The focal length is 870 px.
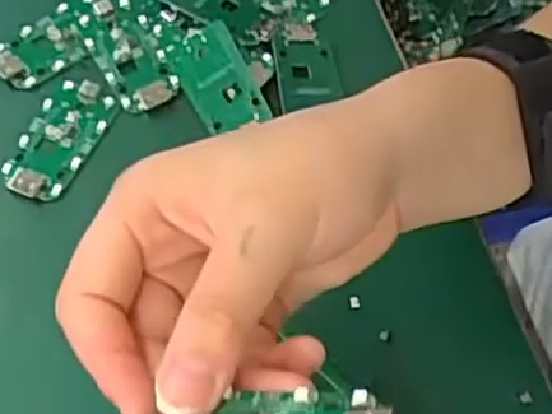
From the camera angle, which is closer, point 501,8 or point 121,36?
point 121,36

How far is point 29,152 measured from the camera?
0.389 m

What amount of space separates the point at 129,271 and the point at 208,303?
0.112ft

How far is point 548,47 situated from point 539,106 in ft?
0.100

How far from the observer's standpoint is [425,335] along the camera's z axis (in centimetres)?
36.1

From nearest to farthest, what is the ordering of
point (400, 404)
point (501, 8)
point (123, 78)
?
point (400, 404)
point (123, 78)
point (501, 8)

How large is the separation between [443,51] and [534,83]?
512 mm

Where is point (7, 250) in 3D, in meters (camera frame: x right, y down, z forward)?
(-0.112, 0.018, 0.363)

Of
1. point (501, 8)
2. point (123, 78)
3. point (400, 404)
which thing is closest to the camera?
point (400, 404)

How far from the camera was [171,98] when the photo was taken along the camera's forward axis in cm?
40.4

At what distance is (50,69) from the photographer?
411 millimetres

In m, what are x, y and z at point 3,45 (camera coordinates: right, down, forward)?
(-0.129, -0.077, 0.411)

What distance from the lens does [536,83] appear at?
32.2 cm

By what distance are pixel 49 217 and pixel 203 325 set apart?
0.563 feet

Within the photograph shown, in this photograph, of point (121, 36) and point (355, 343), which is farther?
point (121, 36)

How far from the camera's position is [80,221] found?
37.7 centimetres

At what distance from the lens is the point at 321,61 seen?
41.8 centimetres

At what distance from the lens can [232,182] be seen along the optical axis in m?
0.252

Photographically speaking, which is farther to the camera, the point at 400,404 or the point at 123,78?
the point at 123,78

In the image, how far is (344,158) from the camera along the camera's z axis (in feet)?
0.841

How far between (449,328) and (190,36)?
0.181 metres

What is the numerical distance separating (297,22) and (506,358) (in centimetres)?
19.0

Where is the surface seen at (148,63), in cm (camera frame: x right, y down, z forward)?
(-6.1, -6.9, 41.3)
